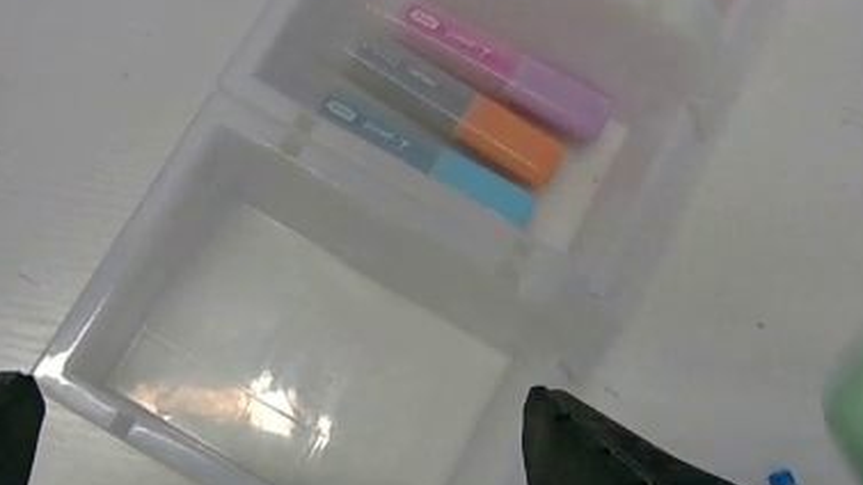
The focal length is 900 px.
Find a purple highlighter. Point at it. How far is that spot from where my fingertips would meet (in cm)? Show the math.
Where the fingertips would meet: at (274, 402), depth ≈ 14.9 cm
Purple highlighter: at (511, 76), depth ≈ 38.7 cm
Ahead = object depth - fingertip depth = 38.7 - 14.9 = 23.8 cm
Right of the fingertips ≈ 9.2 cm
Down from the fingertips ≈ -11.3 cm
Distance = √(ahead² + right² + down²) = √(23.8² + 9.2² + (-11.3)²) = 27.9 cm
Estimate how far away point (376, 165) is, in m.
0.31
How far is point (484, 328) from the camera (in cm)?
37.2
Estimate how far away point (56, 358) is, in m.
0.29
